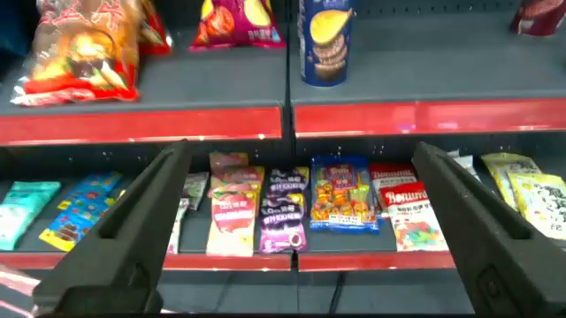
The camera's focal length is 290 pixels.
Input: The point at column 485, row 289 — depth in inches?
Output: 3.2
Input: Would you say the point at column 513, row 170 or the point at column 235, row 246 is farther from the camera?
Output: point at column 513, row 170
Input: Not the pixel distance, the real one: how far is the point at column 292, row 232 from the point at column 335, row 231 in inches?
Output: 4.1
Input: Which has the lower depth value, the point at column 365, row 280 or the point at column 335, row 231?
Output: point at column 335, row 231
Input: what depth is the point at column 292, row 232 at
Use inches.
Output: 26.8
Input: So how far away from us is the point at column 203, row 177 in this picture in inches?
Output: 32.4
